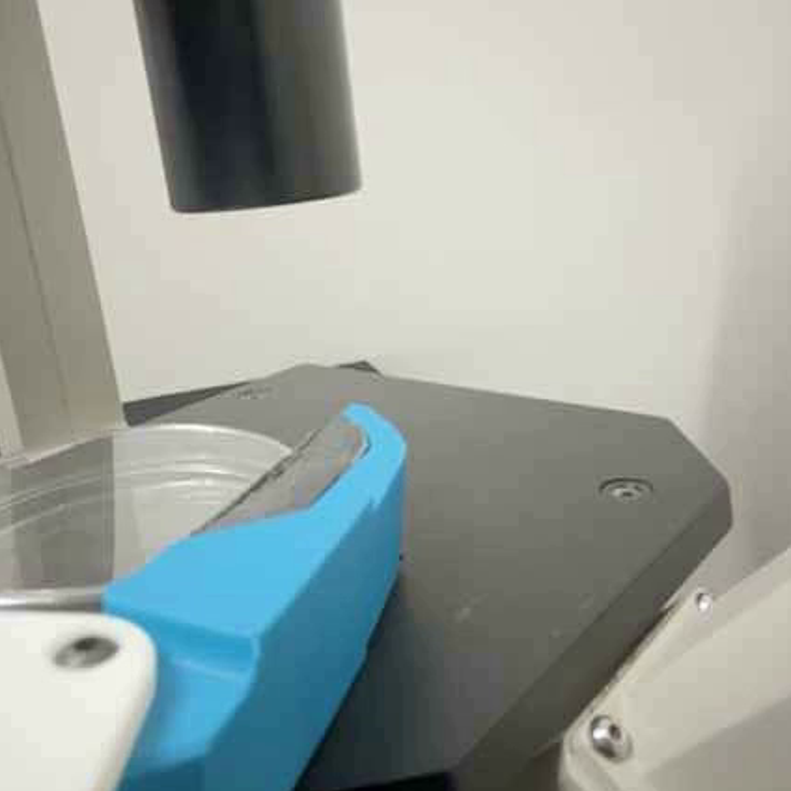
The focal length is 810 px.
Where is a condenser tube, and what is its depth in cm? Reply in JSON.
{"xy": [247, 56], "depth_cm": 16.4}
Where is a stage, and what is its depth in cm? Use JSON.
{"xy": [534, 504], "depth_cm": 16.8}
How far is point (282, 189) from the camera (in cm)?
17.1
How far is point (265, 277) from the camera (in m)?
0.92
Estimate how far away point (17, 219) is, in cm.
27.5
